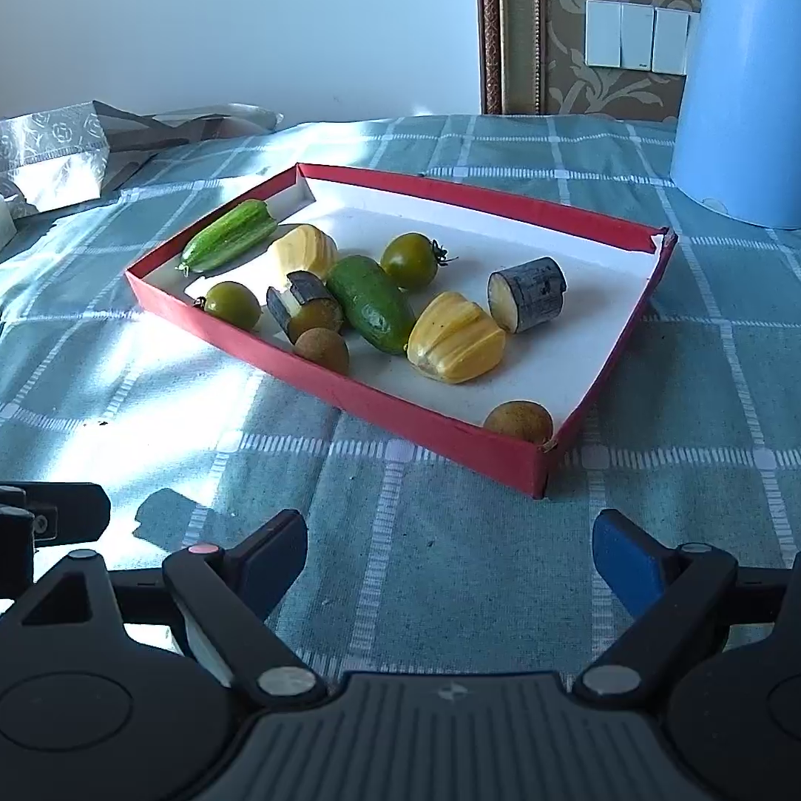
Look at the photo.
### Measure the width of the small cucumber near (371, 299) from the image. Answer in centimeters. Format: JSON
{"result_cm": 3.2}

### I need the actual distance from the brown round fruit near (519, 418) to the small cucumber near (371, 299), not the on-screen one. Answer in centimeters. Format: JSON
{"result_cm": 11.0}

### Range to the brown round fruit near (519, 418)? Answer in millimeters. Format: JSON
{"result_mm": 230}

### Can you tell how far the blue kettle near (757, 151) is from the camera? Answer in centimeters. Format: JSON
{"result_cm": 37.2}

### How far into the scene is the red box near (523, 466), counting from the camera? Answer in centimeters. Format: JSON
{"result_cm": 21.7}

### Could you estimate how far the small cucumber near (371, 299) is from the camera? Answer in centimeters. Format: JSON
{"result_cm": 29.0}

